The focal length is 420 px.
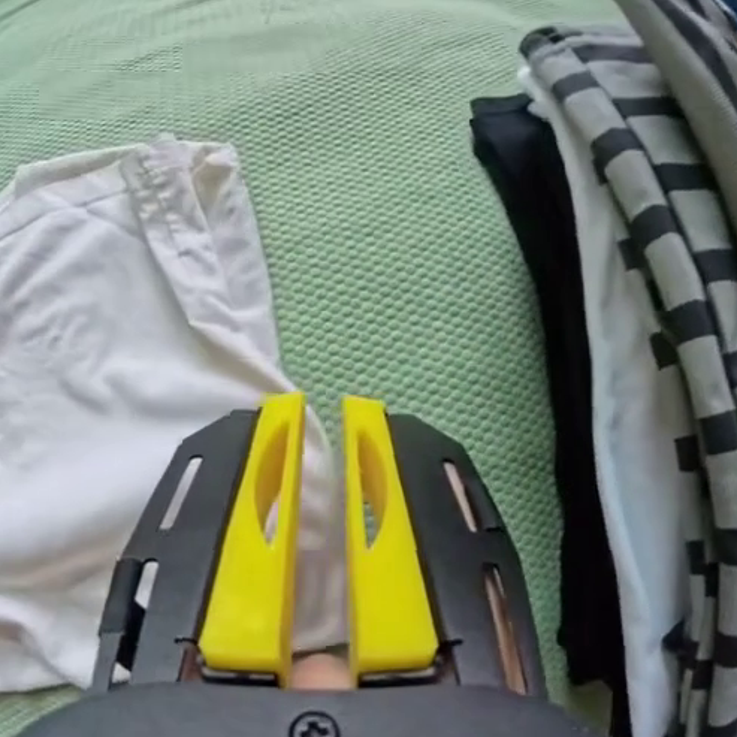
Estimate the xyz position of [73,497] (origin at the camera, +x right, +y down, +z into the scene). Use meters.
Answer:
(-0.177, 0.074, 0.204)

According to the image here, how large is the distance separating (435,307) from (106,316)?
0.690ft

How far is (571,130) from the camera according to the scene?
0.514ft

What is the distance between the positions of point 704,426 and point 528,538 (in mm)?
152

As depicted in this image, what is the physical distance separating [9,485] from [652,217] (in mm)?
359

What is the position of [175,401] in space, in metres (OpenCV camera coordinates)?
(-0.113, 0.017, 0.228)

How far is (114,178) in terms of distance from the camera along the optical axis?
258mm

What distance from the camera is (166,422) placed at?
8.83 inches

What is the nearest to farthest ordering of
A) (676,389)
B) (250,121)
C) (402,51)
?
(676,389), (250,121), (402,51)

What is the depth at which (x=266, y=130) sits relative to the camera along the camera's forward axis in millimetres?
287

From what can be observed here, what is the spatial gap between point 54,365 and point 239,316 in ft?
0.418

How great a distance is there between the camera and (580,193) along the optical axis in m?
0.161

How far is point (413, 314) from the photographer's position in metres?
0.261

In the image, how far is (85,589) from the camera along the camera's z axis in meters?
0.191

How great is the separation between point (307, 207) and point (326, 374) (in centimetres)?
11.8

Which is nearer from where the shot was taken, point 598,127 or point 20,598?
point 598,127

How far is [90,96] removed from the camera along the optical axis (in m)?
0.282

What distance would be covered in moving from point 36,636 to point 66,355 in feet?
0.611

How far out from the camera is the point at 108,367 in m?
0.227

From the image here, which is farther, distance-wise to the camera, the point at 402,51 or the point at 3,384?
the point at 402,51

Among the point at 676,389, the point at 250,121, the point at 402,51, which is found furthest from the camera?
the point at 402,51

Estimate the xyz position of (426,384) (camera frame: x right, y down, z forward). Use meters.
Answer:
(0.035, 0.009, 0.250)
